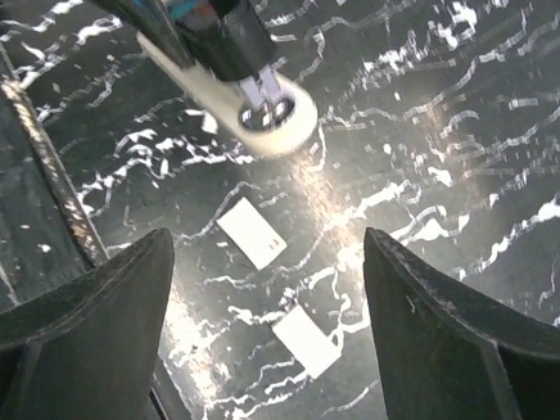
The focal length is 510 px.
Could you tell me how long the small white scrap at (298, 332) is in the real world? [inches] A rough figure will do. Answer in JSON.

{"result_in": 2}

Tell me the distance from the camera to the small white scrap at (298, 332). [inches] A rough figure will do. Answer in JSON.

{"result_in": 16}

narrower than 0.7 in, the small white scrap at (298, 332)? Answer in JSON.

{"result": false}

